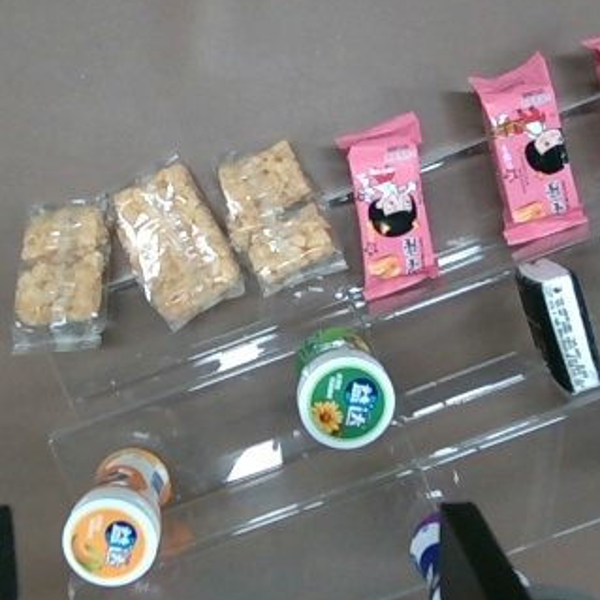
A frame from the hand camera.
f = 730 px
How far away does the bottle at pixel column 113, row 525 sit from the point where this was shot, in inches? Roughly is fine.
Approximately 16 in.
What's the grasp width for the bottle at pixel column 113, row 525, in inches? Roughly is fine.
Approximately 2 in.
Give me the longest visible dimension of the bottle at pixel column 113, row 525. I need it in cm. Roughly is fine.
Approximately 9 cm.
